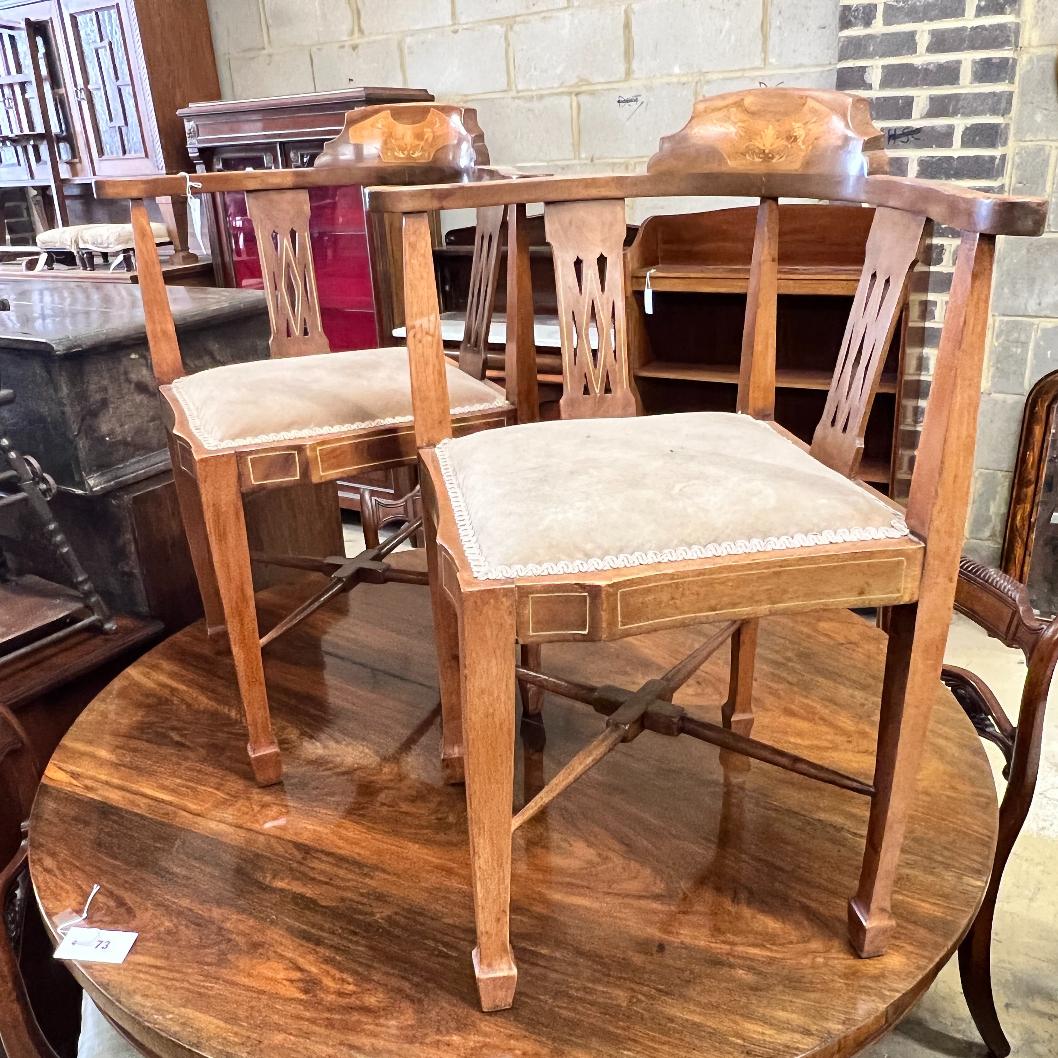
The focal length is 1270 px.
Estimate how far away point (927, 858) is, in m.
1.586
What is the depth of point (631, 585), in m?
1.264
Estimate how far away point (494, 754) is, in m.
1.306
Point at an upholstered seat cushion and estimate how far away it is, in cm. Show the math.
Pixel: (647, 493)
Endpoints: (448, 488), (896, 514)
Size in the image = √((896 − 448)² + (514 − 488)²) = 449 px
Real size ≈ 47.1 cm
Depth = focal length × real size / size in the image = 1270 × 47.1 / 449 = 133.2 cm
